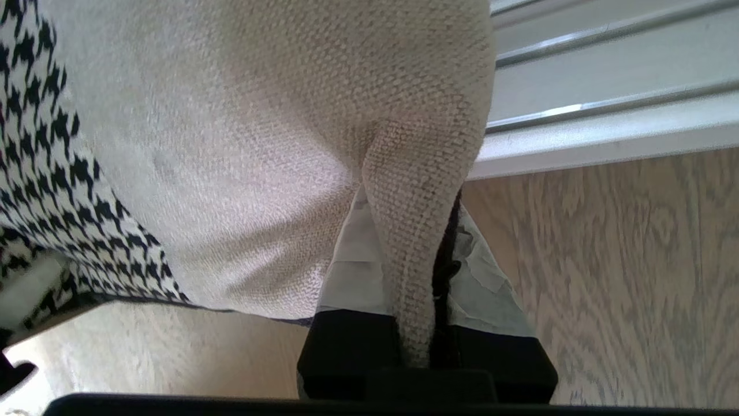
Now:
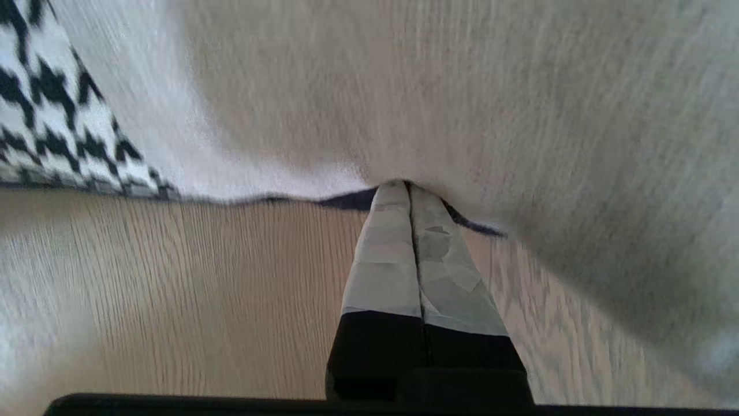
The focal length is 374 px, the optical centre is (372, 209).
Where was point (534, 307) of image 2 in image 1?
[560, 297]
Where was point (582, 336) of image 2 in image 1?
[607, 318]
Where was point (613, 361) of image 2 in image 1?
[641, 338]
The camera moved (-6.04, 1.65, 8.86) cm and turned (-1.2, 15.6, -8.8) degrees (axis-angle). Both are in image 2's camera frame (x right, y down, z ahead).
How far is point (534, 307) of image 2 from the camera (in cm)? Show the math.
Match in image 1: (560, 297)
Lens distortion: small
Without the rotation = (560, 297) rotated by (1.2, -15.6, 8.8) degrees = (432, 299)
Shift in x = 432 − 534 = -102 px
Pixels from centre = 432 − 372 = 60 px
Depth = (focal length × move right − pixels from centre × move ahead) / shift = (374 × (-6.04) − 60 × 8.86) / (-102) = (-2258.96 − 531.6) / (-102) = -2790.56 / (-102) = 27.4 cm
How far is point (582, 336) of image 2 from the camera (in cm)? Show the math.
Match in image 1: (607, 318)
Lens distortion: small
Without the rotation = (607, 318) rotated by (1.2, -15.6, 8.8) degrees = (467, 321)
Shift in x = 467 − 582 = -115 px
Pixels from centre = 467 − 372 = 95 px
Depth = (focal length × move right − pixels from centre × move ahead) / shift = (374 × (-6.04) − 95 × 8.86) / (-115) = (-2258.96 − 841.7) / (-115) = -3100.66 / (-115) = 27.0 cm
